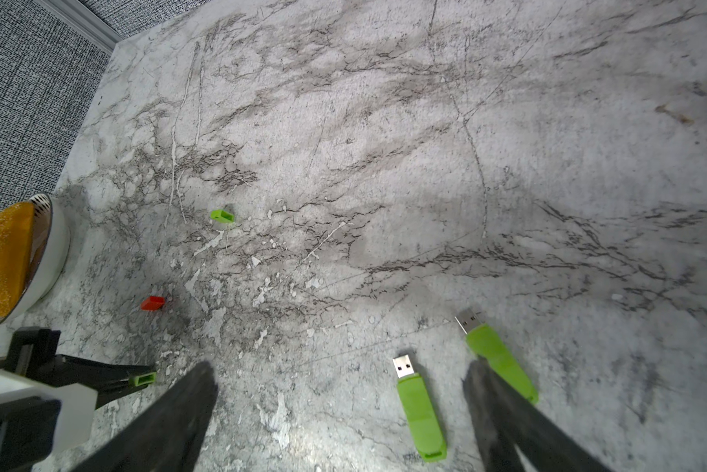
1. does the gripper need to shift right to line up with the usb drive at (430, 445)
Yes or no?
Yes.
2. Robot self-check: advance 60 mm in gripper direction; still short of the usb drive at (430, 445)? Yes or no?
No.
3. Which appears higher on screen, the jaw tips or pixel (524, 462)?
The jaw tips.
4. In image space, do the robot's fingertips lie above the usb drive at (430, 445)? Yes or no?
Yes.
